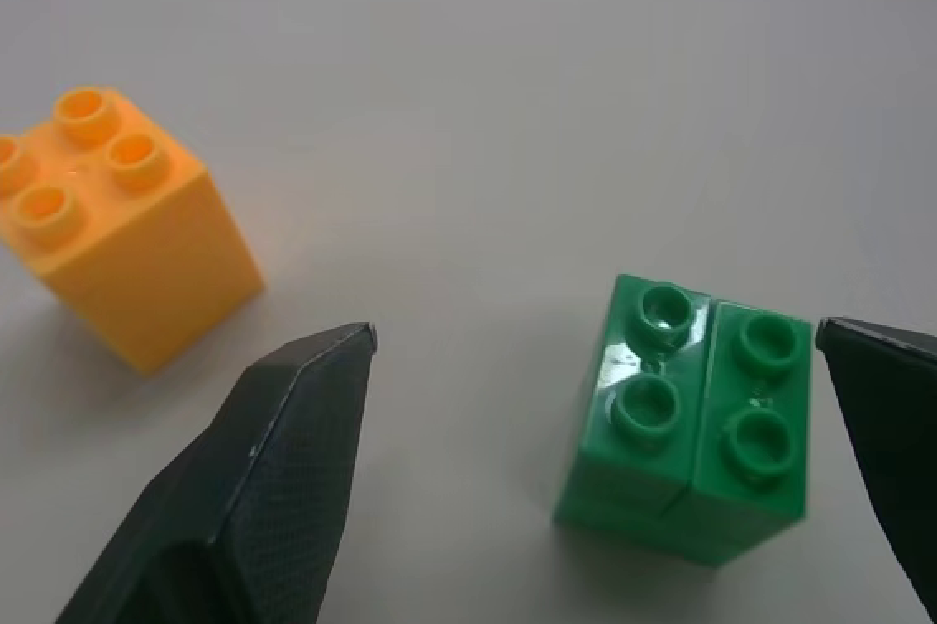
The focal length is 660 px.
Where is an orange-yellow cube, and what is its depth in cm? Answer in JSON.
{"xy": [114, 243], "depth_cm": 10.0}
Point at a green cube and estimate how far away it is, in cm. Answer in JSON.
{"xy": [693, 415], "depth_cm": 8.8}
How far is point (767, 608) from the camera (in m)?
0.099
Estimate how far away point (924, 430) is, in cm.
7.5
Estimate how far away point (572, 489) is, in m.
0.097
